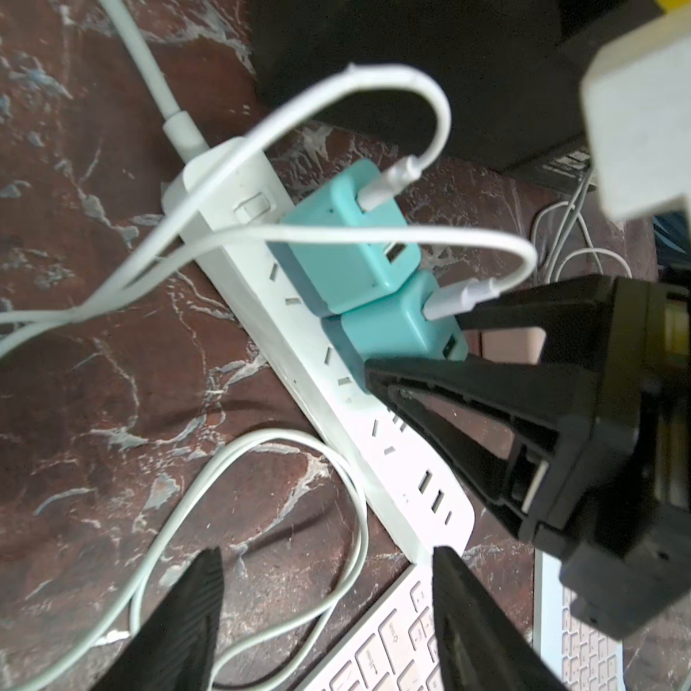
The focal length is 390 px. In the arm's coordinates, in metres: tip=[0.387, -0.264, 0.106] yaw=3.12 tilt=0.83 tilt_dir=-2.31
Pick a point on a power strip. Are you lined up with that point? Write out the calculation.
Power strip: pixel (372, 455)
Going straight down, the gripper lands at: (207, 493)
Offset right in the picture ≈ 0.073 m
Offset up in the picture ≈ 0.011 m
Picture right, in the arm's axes = (cos(yaw), sin(yaw)) = (cos(3.12), sin(3.12)) = (-1.000, 0.022)
Picture up, in the arm's axes = (-sin(yaw), cos(yaw)) = (-0.022, -1.000)
Move = offset right × picture right + offset up × picture up = 0.073 × (-1.000, 0.022) + 0.011 × (-0.022, -1.000) = (-0.073, -0.009) m
Goal = tip + move = (0.387, -0.264) + (-0.073, -0.009) = (0.314, -0.273) m
Distance to move = √((-0.073)² + (-0.009)²) = 0.074 m
Lined up (within 0.02 m)? 0.074 ≥ 0.02, so no
